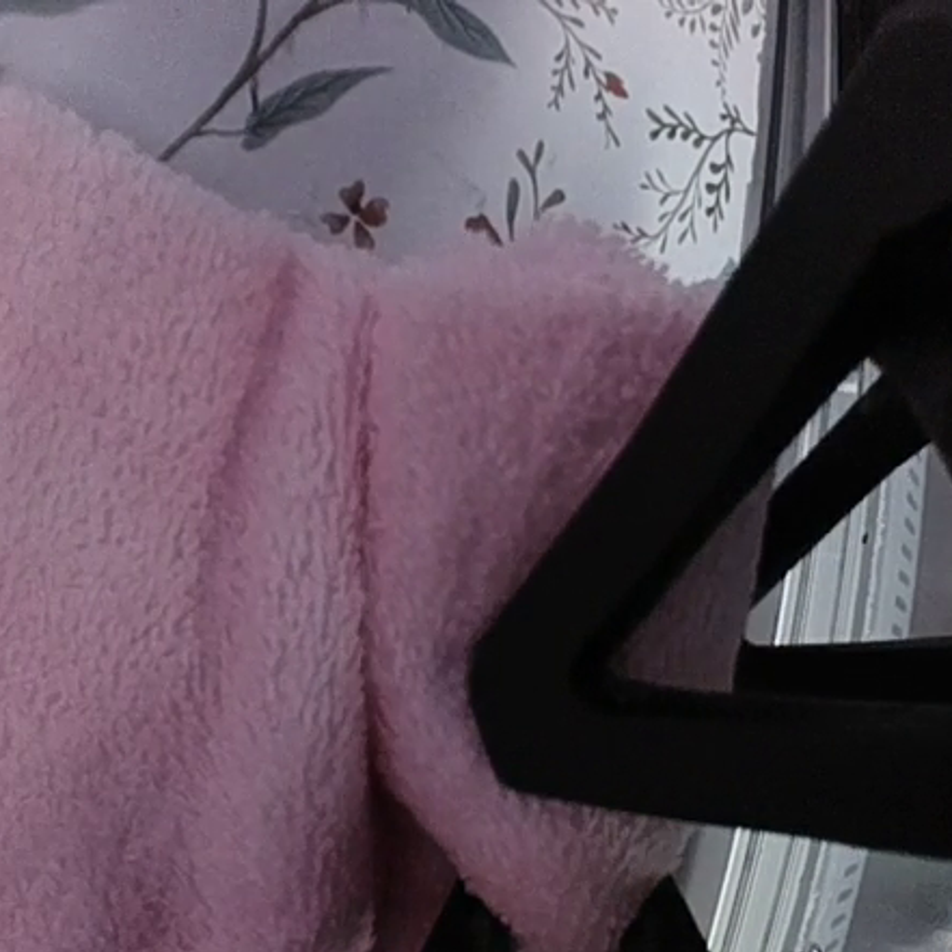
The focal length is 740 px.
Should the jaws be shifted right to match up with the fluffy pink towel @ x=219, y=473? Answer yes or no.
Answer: No.
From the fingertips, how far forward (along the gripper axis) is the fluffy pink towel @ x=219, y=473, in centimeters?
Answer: Looks like 1.1 cm.
